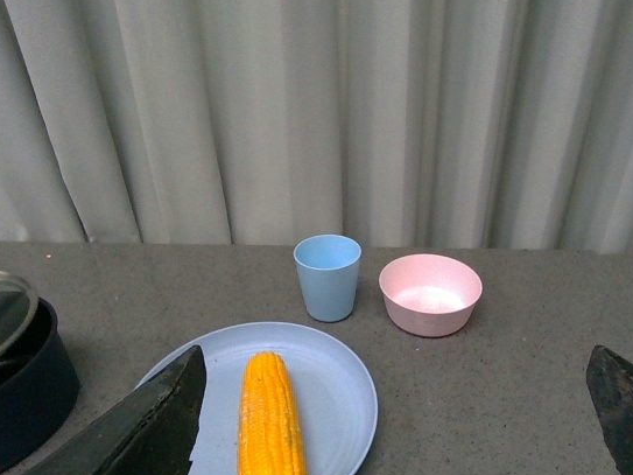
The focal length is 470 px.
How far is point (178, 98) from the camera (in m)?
0.598
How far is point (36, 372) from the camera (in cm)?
39.5
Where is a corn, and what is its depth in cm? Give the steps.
Location: (272, 468)
Endpoints: (238, 438), (301, 438)
Span in the image = 301 - 238 = 63 px
Actual span ≈ 4.9 cm
Depth = focal length * actual span / span in the image = 470 * 4.9 / 63 = 36.6 cm
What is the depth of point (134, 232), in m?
0.728
